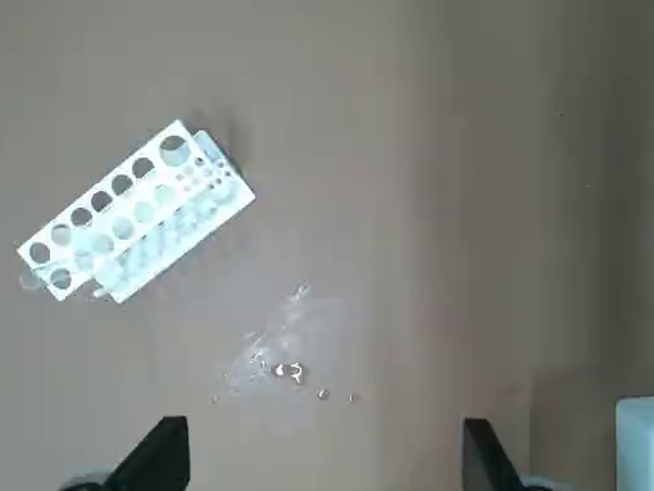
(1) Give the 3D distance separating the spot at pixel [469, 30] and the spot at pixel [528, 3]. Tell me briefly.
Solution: Just about 7 centimeters.
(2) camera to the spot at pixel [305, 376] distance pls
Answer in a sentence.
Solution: I'd say 63 centimeters.
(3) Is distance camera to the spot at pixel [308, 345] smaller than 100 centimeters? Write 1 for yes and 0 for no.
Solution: 1
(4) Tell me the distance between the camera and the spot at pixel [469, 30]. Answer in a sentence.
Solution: That's 57 centimeters.
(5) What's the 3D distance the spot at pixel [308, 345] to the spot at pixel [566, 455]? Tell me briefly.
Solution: About 37 centimeters apart.
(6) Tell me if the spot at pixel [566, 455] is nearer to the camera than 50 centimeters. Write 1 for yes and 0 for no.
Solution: 0
